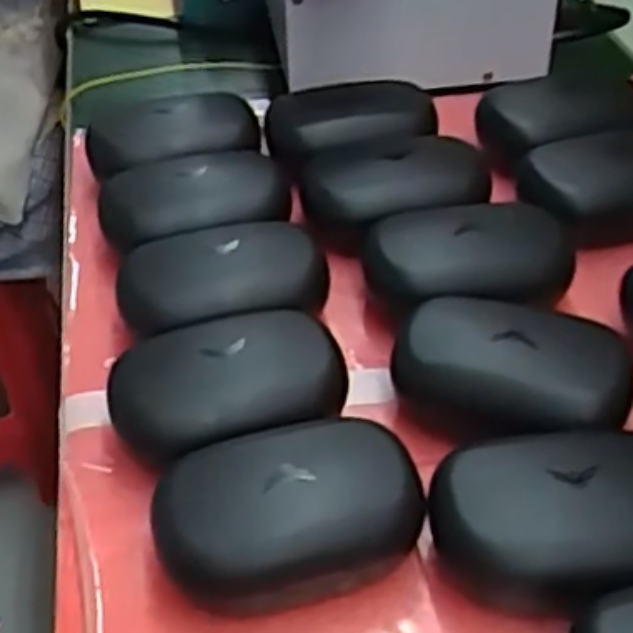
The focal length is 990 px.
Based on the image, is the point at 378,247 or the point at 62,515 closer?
the point at 62,515

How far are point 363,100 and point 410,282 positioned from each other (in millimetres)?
141

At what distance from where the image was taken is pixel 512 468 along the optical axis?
0.317 meters

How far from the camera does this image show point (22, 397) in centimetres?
124.0

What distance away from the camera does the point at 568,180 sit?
450 mm

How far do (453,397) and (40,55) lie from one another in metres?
0.763

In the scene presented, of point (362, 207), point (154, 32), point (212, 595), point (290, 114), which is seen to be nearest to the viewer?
point (212, 595)

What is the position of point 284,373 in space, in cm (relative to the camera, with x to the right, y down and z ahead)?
(-1.2, 2.1, 36.1)

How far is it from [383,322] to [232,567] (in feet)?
0.469

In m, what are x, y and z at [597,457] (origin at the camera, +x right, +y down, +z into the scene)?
(0.089, 0.045, 0.317)

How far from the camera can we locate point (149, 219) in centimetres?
43.7

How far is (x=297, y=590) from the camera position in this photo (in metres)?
0.314

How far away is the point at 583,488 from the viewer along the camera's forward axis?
0.309 metres

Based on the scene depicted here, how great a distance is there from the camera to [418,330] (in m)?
0.366

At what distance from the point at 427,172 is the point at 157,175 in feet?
0.409

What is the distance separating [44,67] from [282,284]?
27.39 inches

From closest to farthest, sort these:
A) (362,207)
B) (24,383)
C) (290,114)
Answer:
(362,207), (290,114), (24,383)

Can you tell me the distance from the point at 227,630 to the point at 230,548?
0.090 ft

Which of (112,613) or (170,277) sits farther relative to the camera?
(170,277)

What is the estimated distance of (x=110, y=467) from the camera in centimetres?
37.1

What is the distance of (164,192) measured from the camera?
45.3cm

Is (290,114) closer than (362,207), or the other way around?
(362,207)

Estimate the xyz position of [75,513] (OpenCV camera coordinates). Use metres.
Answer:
(-0.085, 0.070, 0.349)
